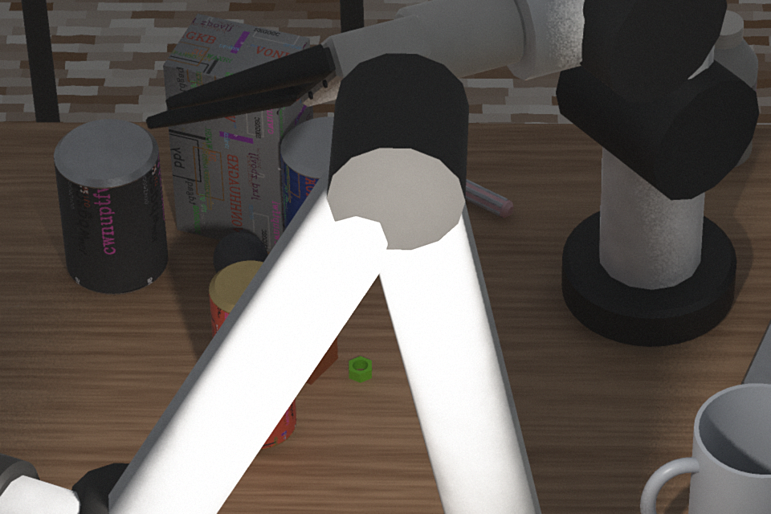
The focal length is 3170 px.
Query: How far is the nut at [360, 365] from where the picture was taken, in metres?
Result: 2.22 metres
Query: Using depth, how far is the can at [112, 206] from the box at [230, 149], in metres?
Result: 0.10 metres
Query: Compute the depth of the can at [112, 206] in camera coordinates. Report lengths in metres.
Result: 2.22 metres
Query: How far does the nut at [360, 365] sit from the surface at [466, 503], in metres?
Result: 0.45 metres
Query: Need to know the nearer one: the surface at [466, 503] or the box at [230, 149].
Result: the surface at [466, 503]
